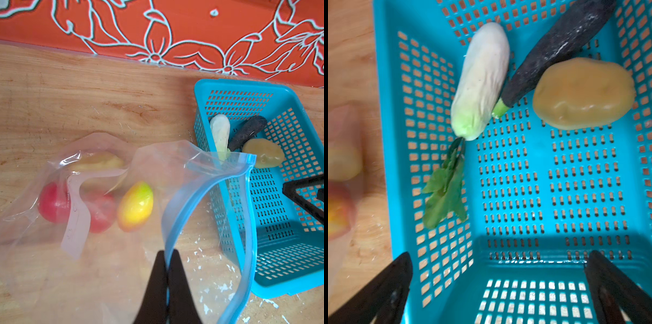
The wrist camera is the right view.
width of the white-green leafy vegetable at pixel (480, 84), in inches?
1.9 in.

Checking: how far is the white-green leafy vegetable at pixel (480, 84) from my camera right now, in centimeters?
20.3 cm.

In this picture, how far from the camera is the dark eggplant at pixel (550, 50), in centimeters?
19.7 cm.

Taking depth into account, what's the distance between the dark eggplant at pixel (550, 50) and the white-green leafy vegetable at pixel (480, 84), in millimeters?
83 mm.

